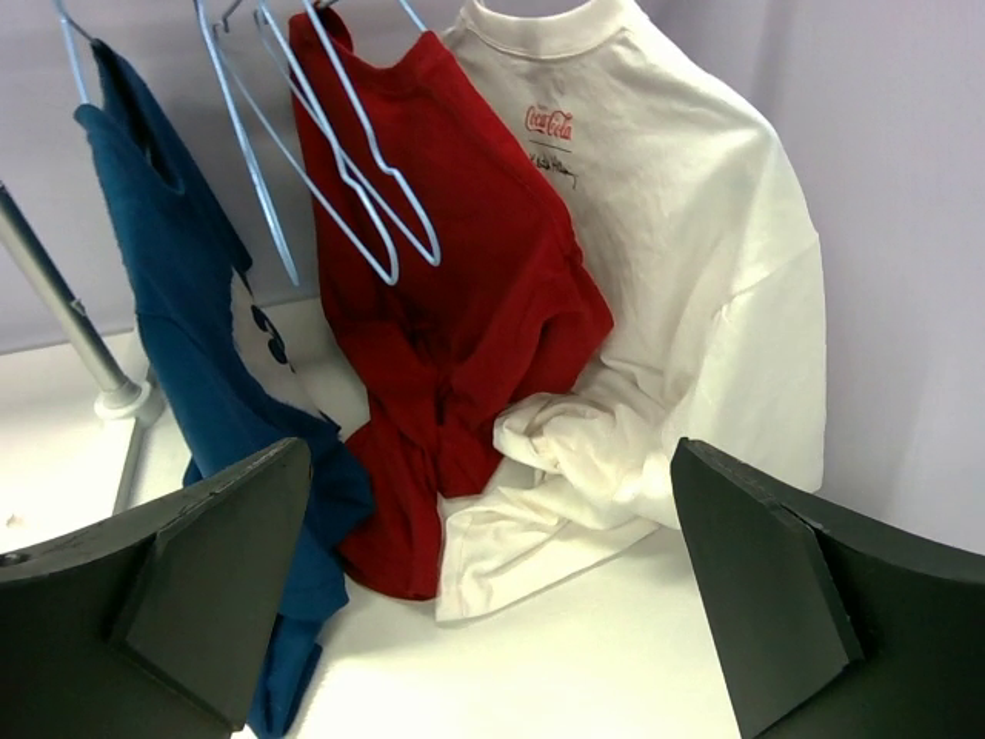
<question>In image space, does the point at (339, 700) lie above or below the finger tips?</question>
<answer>Below.</answer>
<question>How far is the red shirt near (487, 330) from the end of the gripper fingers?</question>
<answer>316 millimeters.</answer>
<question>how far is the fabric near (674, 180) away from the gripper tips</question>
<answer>259 millimeters.</answer>
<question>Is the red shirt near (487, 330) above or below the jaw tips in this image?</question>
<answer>Above.</answer>
